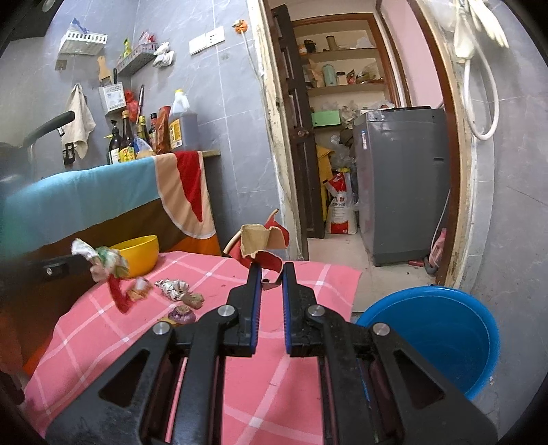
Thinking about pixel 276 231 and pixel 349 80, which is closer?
pixel 276 231

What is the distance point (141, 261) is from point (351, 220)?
1.501 metres

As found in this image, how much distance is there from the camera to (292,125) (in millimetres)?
759

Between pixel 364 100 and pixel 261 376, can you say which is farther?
pixel 364 100

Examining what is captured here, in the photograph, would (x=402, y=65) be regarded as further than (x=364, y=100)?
No

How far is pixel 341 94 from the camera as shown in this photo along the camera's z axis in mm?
1632

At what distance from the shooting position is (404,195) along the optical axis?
91.4 cm

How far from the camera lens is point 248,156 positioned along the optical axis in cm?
73.4

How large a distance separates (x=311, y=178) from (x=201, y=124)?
37.13 inches

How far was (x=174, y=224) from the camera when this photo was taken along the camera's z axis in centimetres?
56.8

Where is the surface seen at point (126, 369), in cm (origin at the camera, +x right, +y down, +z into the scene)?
(-4.6, 4.8, 4.1)

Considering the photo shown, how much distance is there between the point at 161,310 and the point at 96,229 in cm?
24.5

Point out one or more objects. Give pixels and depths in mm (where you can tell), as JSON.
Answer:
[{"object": "grey washer", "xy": [401, 185], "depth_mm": 904}, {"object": "teal cloth", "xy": [86, 192]}, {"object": "crumpled red-and-tan wrapper", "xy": [260, 243], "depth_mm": 126}, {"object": "blue bucket", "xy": [442, 335]}]

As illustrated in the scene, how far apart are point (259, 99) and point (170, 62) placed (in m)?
0.503

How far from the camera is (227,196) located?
809 millimetres

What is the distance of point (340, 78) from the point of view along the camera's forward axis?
61.26 inches

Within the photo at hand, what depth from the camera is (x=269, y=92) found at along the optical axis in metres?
0.643

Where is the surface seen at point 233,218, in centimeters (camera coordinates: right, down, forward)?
(-14.9, 0.2, 83.2)
